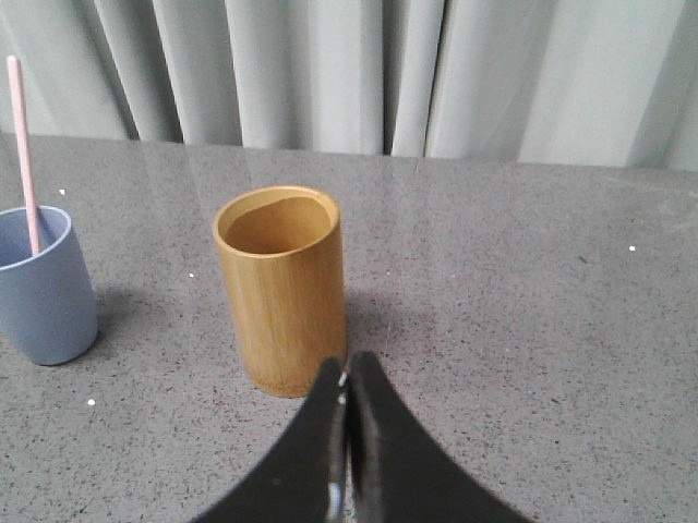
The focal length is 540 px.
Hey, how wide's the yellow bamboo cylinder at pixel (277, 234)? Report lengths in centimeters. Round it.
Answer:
7
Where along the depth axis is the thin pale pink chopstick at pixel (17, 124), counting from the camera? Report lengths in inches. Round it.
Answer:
15
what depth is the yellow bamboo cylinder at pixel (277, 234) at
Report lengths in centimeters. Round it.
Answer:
38
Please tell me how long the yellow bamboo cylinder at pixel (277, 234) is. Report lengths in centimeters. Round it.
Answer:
15
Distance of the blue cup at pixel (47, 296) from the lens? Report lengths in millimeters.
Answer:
370
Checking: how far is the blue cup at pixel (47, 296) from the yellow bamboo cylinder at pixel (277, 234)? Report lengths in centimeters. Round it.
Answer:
16
